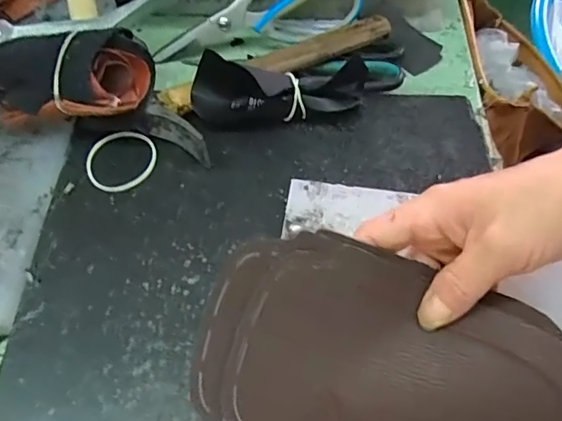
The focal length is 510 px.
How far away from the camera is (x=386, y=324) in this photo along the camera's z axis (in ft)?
0.807

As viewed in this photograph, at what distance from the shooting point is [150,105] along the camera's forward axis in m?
0.366

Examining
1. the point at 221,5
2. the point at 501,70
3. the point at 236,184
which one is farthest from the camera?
the point at 501,70

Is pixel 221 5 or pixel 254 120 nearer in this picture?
pixel 254 120

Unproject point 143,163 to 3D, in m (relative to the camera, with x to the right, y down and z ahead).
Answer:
(-0.097, -0.033, 0.366)

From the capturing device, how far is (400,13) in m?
0.461

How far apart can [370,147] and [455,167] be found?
6.2 cm

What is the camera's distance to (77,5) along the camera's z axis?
0.415 m

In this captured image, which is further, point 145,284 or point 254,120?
point 254,120

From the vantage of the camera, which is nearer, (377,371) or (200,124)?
(377,371)

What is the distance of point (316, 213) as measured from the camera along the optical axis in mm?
310

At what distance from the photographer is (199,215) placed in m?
0.343

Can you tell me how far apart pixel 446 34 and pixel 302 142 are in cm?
20.7

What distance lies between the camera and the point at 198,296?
311mm

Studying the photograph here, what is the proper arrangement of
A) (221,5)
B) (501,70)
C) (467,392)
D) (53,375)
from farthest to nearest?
(501,70), (221,5), (53,375), (467,392)

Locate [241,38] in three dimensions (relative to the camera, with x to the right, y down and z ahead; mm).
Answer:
(-36, -158, 473)

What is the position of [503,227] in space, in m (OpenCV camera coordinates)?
(0.099, 0.008, 0.225)

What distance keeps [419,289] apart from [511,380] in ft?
0.192

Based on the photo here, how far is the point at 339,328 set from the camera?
24.4 centimetres

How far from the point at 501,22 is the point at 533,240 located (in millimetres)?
380

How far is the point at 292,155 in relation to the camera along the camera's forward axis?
37.0cm

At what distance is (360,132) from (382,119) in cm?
2.2

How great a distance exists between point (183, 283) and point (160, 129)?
11.8cm
